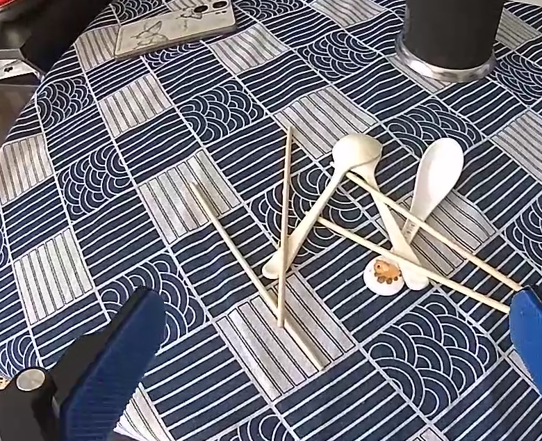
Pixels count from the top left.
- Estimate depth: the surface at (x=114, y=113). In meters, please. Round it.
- 0.44 m
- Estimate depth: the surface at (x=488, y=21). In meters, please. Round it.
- 0.35 m
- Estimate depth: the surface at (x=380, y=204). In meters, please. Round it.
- 0.33 m
